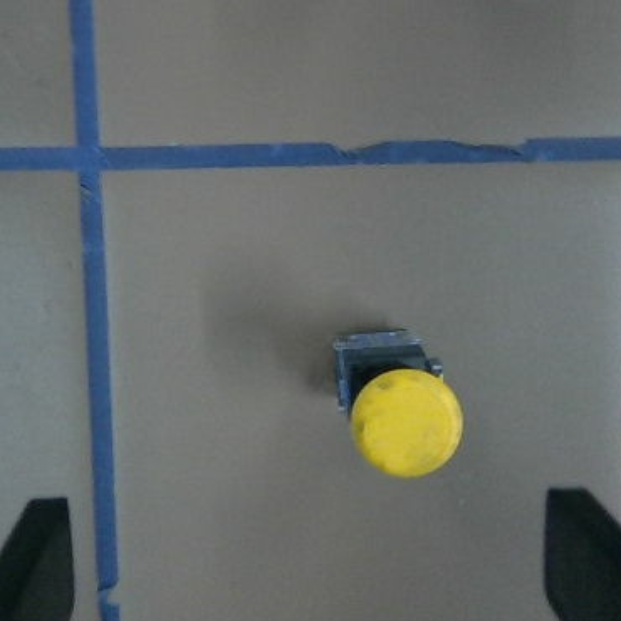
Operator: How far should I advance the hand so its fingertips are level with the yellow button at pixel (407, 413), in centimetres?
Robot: About 10cm.
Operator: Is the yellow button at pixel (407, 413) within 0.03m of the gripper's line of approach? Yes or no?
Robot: No.
